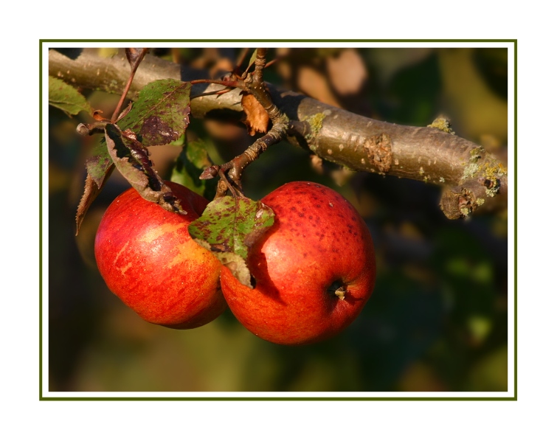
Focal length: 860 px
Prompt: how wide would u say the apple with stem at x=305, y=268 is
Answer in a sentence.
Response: It measures about 7.1 cm.

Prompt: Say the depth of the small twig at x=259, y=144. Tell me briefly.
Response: Somewhere near 39.4 cm.

